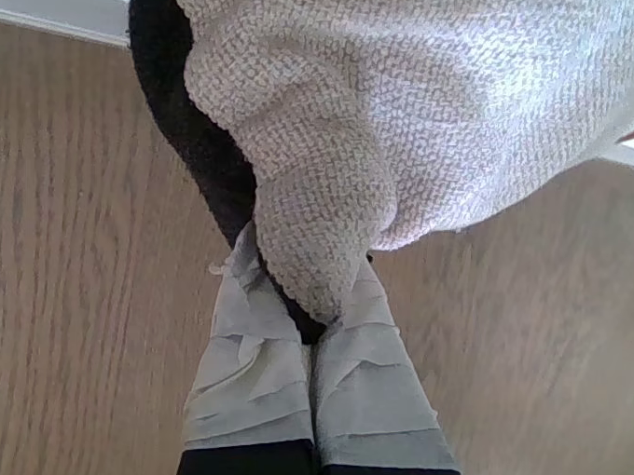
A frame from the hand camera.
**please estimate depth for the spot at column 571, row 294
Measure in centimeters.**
70 centimeters

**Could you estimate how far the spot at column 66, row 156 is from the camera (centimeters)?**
28 centimeters

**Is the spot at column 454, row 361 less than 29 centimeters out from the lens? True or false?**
False

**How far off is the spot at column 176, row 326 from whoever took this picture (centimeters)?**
35 centimeters

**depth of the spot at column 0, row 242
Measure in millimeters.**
267 millimeters

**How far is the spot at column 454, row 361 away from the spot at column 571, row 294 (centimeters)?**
20 centimeters

